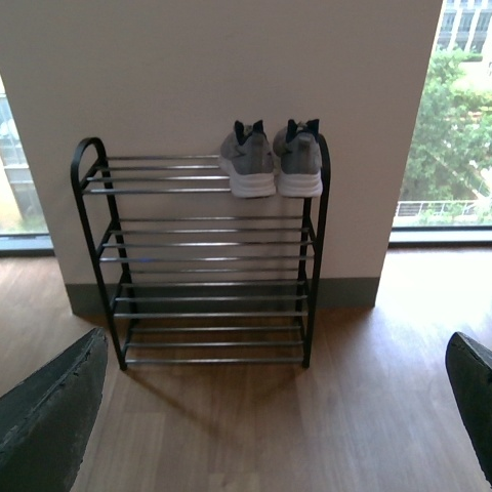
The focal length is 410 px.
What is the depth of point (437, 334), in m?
1.124
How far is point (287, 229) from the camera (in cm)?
104.0
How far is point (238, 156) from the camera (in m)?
0.752
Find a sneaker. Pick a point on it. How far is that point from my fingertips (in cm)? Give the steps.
Where the fingertips would meet: pixel (276, 342), depth ≈ 10.0 cm
Sneaker: pixel (245, 156), depth ≈ 73.9 cm
Ahead = object depth - fingertip depth = 73.9 - 10.0 = 63.9 cm
Right of the fingertips ≈ -0.6 cm
Down from the fingertips ≈ -19.4 cm
Total distance = sqrt(ahead^2 + right^2 + down^2) = sqrt(63.9^2 + (-0.6)^2 + (-19.4)^2) = 66.8 cm
